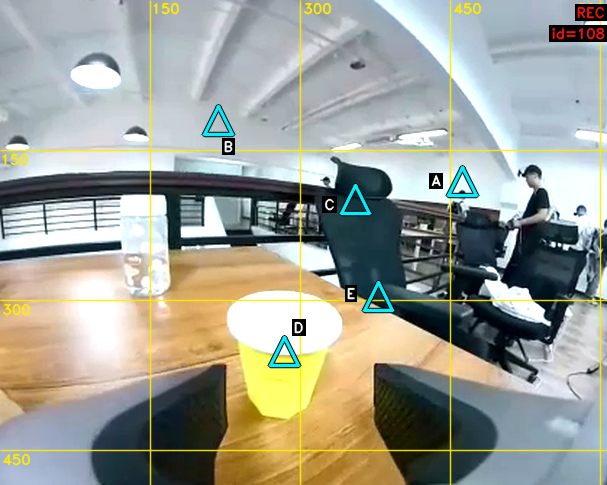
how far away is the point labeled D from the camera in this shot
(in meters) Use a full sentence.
The camera sees the point labeled D at a depth of 0.10 meters.
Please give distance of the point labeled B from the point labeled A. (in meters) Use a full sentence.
Measured in 3D, the distance from the point labeled B to the point labeled A is 6.77 meters.
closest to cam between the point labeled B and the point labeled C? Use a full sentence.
Of the point labeled B and the point labeled C, the one in front from the camera's view is the point labeled C.
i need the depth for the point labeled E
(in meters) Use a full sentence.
Looking through the camera, the point labeled E is about 0.51 meters away.
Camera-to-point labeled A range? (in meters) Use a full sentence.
The point labeled A lies at roughly 4.81 meters from the camera.
